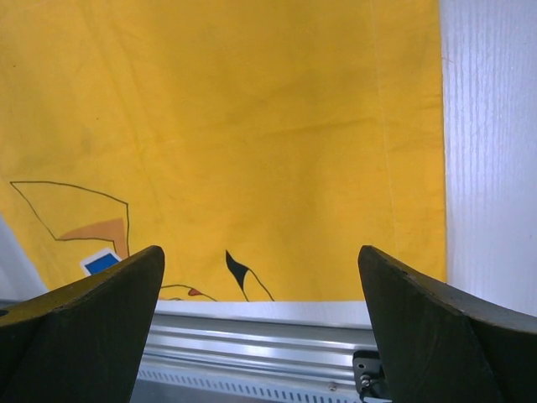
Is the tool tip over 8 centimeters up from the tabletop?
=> yes
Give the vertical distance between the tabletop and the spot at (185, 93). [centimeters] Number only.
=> 0.0
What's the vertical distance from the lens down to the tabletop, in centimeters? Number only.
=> 27.4
